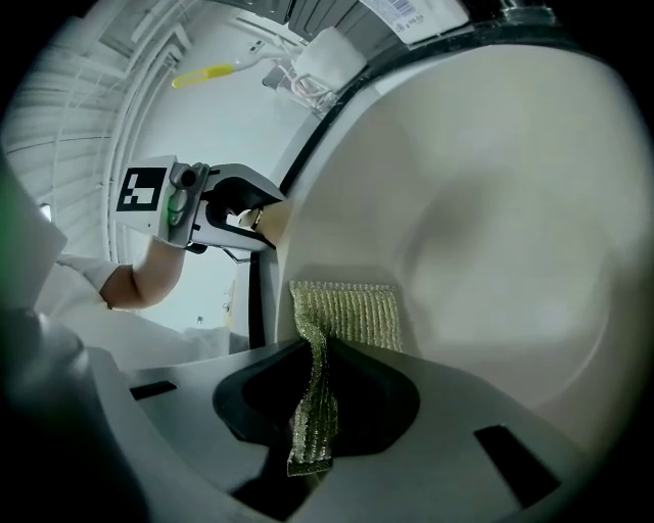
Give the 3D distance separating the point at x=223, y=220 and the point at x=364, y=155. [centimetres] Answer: Around 18.5 cm.
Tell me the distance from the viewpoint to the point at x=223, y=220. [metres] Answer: Around 0.182 m.
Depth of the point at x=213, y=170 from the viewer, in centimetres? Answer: Around 14.8 cm.
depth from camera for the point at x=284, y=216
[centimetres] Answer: Around 14.6 cm.
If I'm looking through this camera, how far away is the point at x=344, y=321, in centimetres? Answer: Around 10.9 cm.
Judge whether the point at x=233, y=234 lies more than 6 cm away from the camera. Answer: Yes.
